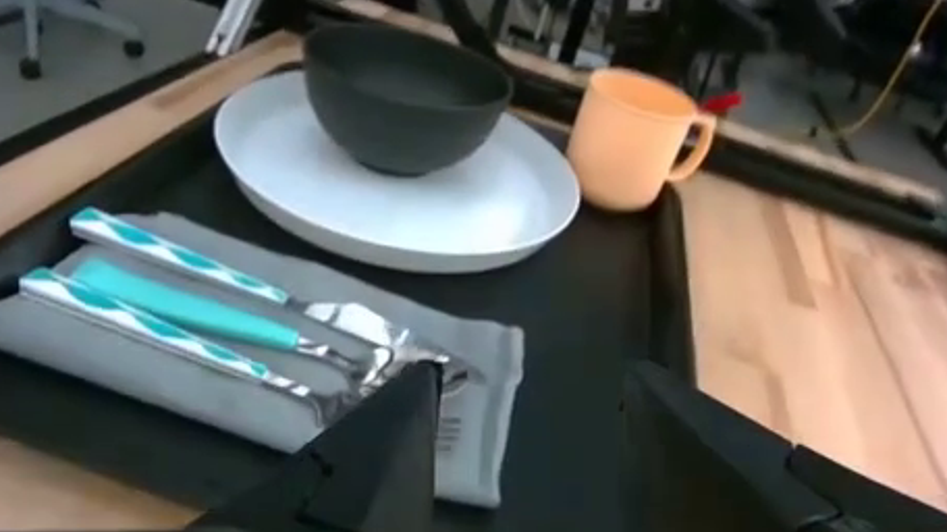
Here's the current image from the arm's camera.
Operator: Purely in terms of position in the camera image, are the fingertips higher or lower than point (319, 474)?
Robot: higher
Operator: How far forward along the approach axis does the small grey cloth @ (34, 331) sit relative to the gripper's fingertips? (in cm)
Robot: 16.1 cm
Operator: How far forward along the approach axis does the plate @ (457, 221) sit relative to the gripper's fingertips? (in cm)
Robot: 34.1 cm
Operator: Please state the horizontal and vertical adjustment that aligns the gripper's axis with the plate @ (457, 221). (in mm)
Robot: left 26 mm; down 66 mm
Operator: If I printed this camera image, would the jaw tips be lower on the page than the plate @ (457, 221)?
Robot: yes
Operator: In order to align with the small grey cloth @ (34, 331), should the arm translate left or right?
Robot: left
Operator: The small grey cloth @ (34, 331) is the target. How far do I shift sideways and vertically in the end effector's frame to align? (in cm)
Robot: left 19.9 cm; down 6.4 cm
